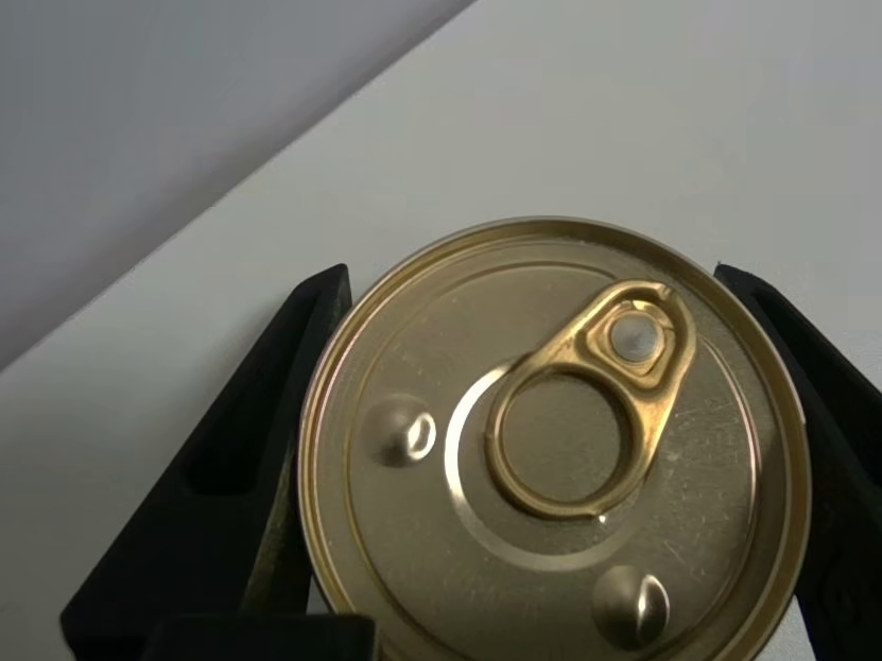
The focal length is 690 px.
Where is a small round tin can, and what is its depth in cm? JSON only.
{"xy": [555, 449], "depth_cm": 9.2}
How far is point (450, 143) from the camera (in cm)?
15.6
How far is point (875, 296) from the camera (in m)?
0.146
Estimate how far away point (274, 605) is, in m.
0.075
